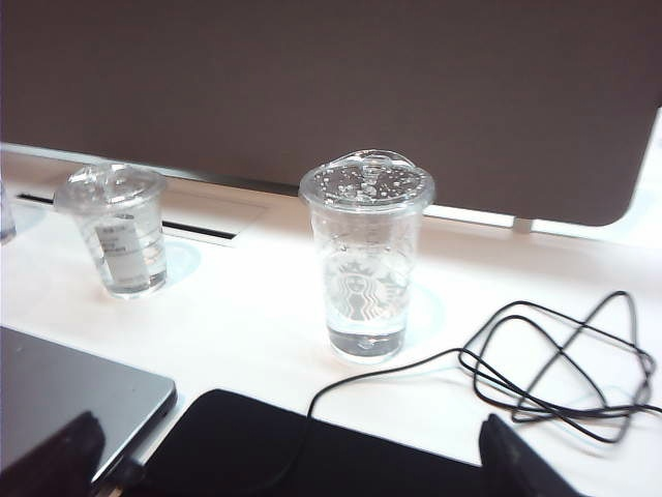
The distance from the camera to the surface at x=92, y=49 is 65.5 cm.
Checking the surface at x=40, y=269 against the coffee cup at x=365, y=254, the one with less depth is the coffee cup at x=365, y=254.
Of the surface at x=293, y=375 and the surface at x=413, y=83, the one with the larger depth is the surface at x=413, y=83.
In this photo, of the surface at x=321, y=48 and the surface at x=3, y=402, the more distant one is the surface at x=321, y=48.
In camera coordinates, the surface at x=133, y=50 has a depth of 62.9 cm.
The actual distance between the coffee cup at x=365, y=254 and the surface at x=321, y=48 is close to 31.3 cm.
